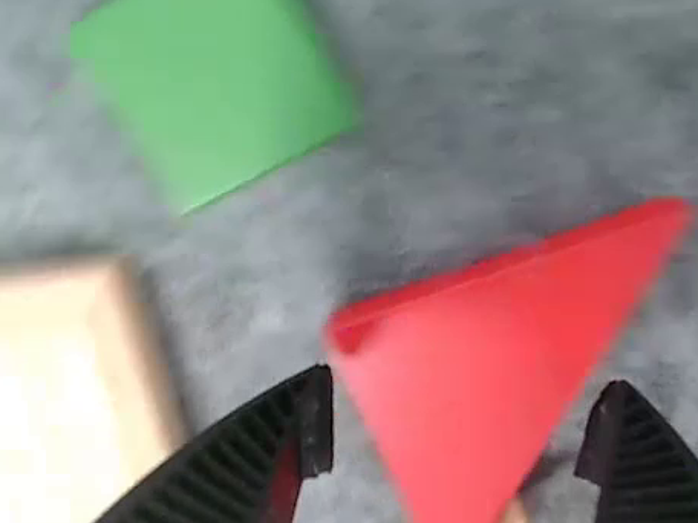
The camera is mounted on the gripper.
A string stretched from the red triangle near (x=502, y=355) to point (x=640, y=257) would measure 3.1 cm.
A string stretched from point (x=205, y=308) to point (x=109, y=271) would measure 2.0 cm.
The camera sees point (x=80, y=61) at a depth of 12.6 cm.
